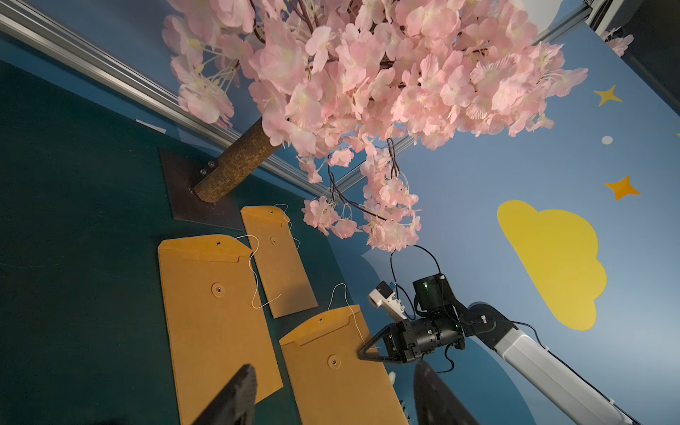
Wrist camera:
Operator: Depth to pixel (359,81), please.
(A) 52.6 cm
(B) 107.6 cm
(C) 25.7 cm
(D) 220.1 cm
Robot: C
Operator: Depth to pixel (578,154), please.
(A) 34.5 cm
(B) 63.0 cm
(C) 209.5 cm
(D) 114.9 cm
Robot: B
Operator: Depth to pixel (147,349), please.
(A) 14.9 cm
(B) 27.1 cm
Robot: B
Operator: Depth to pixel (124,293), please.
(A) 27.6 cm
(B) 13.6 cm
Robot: A
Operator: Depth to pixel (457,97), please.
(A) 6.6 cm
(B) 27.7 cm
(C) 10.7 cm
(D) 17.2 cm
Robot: B
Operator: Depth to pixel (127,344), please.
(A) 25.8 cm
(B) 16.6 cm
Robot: A
